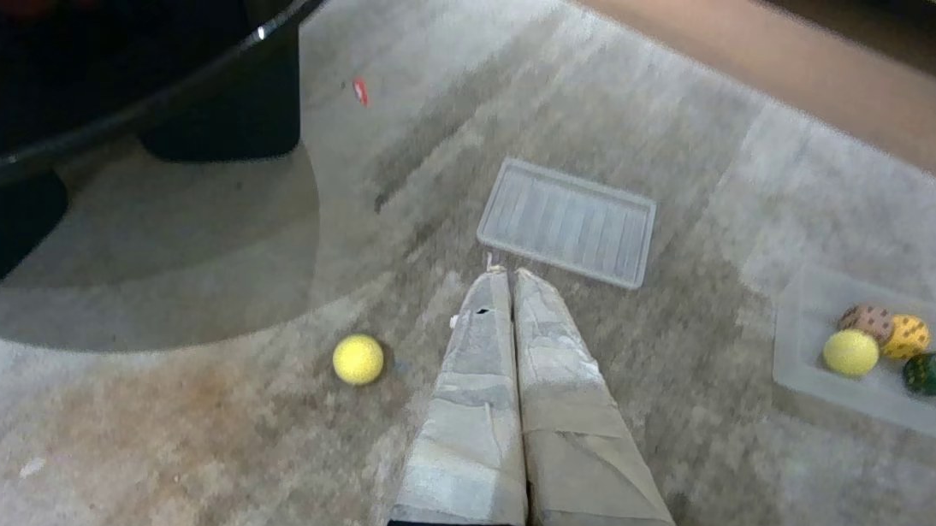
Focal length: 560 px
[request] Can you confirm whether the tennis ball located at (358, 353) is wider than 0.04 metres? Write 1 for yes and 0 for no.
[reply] 1
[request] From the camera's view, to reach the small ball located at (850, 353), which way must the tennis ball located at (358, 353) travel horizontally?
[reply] right
